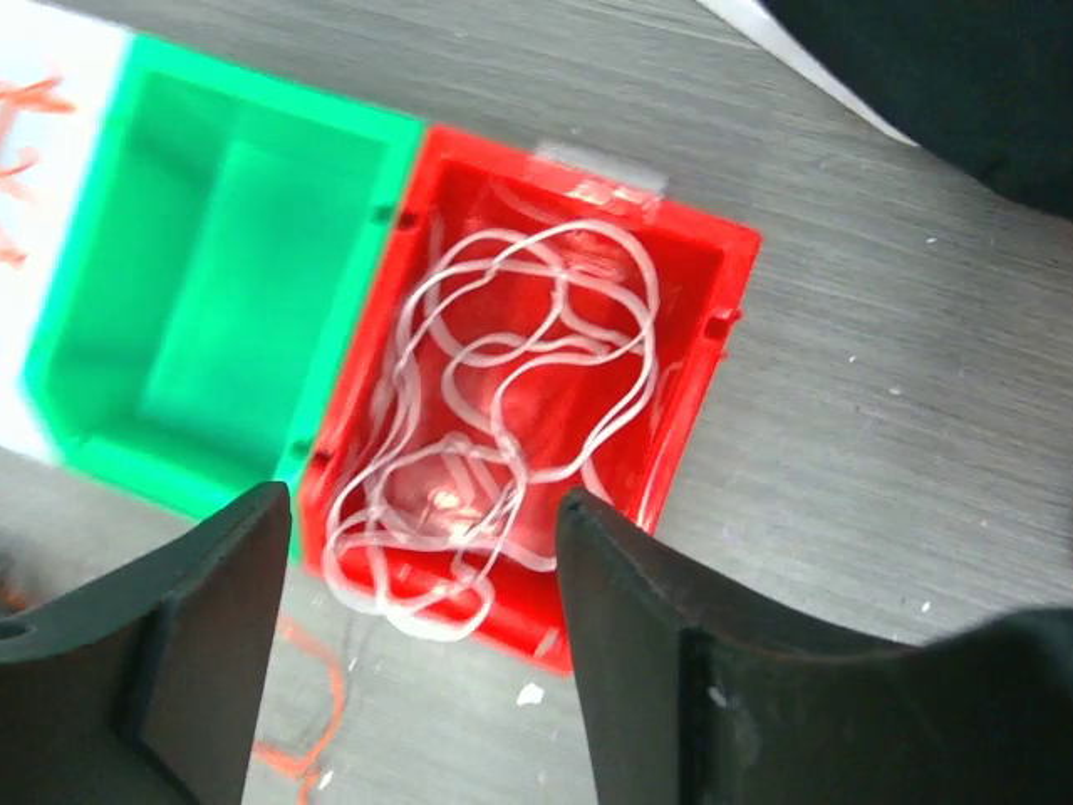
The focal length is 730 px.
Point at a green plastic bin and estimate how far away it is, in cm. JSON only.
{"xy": [245, 183], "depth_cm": 34.2}
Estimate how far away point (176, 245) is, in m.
0.332
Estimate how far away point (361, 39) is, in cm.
33.6
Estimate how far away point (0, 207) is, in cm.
35.9
